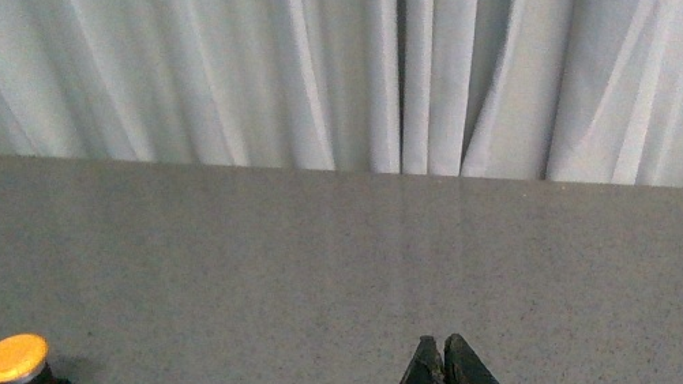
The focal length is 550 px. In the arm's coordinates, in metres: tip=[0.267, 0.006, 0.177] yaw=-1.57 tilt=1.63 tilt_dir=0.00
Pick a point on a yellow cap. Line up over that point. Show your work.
Yellow cap: at (18, 353)
Going straight down, the gripper lands: below the image
Gap right in the image ≈ -0.246 m
Gap up in the image ≈ 0.180 m
Image right, in the arm's axes = (cos(yaw), sin(yaw)) = (cos(-1.57), sin(-1.57)) = (0.001, -1.000)
Image up, in the arm's axes = (-sin(yaw), cos(yaw)) = (1.000, 0.001)
Move = gap right × image right + gap up × image up = -0.246 × (0.001, -1.000) + 0.180 × (1.000, 0.001) = (0.180, 0.246) m
Target = tip + move = (0.267, 0.006) + (0.180, 0.246) = (0.447, 0.252) m
Distance to move = √(0.180² + 0.246²) = 0.305 m
Lined up to begin with (within 0.02 m)? 0.305 ≥ 0.02, so no
